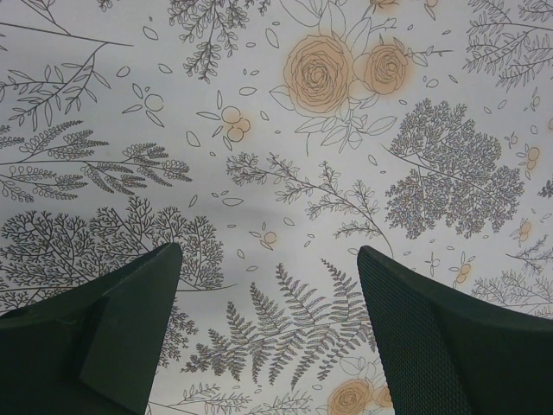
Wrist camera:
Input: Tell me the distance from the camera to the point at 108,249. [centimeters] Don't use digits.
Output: seventeen centimetres
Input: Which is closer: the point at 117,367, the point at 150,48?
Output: the point at 117,367
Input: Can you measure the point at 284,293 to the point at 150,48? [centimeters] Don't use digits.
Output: fifteen centimetres
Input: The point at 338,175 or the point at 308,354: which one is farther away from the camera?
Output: the point at 308,354
